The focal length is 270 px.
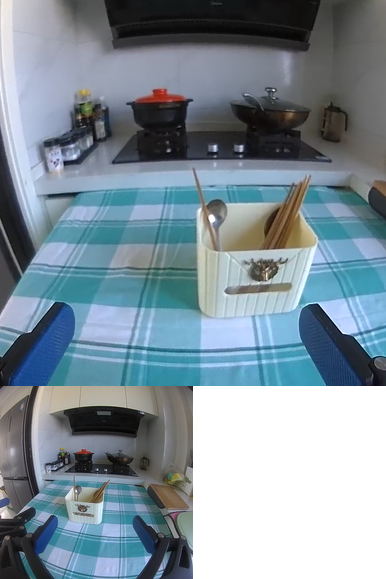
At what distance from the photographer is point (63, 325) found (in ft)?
0.300

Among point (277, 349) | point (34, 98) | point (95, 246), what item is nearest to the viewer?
point (277, 349)

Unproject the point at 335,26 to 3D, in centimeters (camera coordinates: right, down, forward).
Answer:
(72.2, -88.3, 104.5)

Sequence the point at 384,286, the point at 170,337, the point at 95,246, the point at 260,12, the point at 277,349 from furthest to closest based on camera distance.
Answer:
the point at 260,12
the point at 95,246
the point at 384,286
the point at 170,337
the point at 277,349

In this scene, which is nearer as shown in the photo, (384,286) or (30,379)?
(30,379)

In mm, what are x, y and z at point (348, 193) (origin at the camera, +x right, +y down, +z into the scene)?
(495, -11, 761)

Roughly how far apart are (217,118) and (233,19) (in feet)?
1.625

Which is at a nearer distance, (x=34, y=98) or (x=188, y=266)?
(x=188, y=266)

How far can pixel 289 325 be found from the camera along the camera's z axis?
0.347 meters

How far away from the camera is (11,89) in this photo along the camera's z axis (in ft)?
1.985

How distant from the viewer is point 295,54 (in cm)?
114.9

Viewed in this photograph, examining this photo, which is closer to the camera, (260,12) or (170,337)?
(170,337)

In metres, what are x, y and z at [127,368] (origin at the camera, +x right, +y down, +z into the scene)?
(-0.085, 0.223, 0.286)

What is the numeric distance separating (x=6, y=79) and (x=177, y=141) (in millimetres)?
627

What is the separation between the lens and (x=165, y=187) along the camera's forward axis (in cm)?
78.0

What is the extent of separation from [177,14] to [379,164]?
39.51 inches

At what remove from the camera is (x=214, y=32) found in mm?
1039

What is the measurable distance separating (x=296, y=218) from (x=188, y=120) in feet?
3.236

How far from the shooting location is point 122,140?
1.136m

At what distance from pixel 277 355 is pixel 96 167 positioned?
745 millimetres

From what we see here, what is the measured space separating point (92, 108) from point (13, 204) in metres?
0.590

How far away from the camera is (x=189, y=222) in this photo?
2.020 feet

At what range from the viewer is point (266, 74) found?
119.5cm
